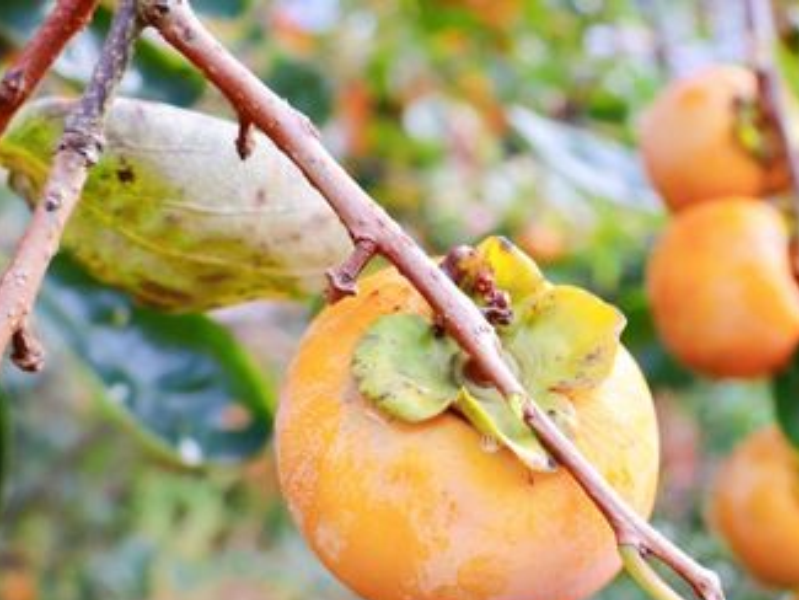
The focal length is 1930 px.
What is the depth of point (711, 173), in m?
0.656
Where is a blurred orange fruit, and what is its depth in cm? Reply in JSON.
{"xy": [785, 512], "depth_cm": 66.3}
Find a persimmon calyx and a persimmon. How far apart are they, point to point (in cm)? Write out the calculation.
Persimmon calyx: pixel (529, 340), depth ~ 37.9 cm
Persimmon: pixel (448, 485), depth ~ 35.9 cm
Difference across the image ~ 3.2 cm
Depth difference = 37.9 - 35.9 = 2.0 cm
Distance = sqrt(difference across the image**2 + depth difference**2) = sqrt(3.2**2 + 2.0**2) = 3.8 cm
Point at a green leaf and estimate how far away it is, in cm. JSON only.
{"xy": [183, 207], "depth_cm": 40.8}
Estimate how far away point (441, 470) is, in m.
0.359
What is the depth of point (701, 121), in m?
0.653
